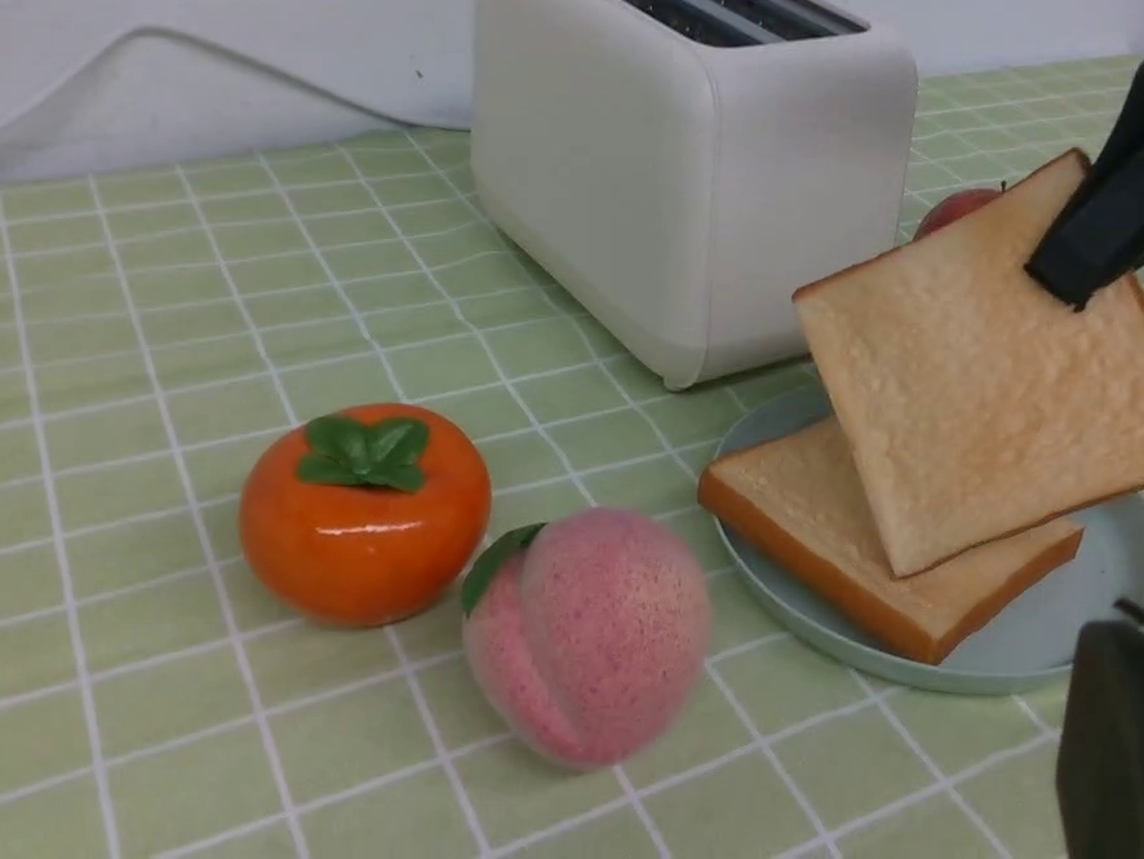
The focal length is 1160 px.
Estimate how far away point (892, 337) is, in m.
0.428
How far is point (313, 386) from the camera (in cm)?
53.5
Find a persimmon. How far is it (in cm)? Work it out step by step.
Pixel: (368, 486)
Endpoints: (282, 600), (446, 419)
Size in the image = √((446 - 282)² + (600 - 419)²) = 244 px
Physical size ≈ 8.5 cm
Depth = focal length × physical size / size in the image = 1160 × 8.5 / 244 = 40.4 cm
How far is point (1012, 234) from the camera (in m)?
0.416
